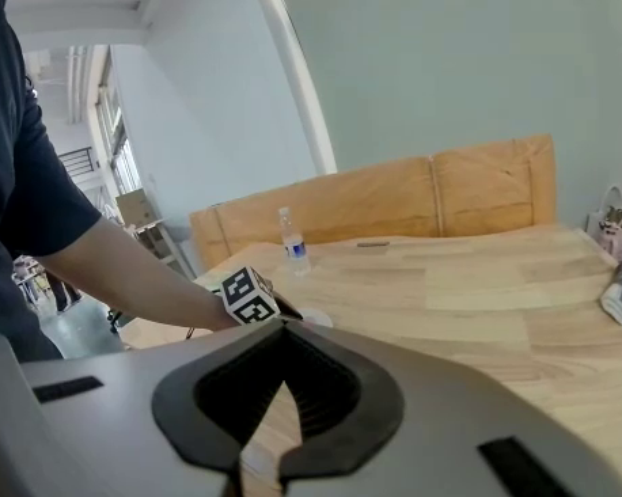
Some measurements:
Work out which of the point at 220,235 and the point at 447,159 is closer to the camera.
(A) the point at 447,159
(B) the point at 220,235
A
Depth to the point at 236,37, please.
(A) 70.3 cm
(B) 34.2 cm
A
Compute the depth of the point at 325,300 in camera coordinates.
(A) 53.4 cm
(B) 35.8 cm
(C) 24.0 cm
A
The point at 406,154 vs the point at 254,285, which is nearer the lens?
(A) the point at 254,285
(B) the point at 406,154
A
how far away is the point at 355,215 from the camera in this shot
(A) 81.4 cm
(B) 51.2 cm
A
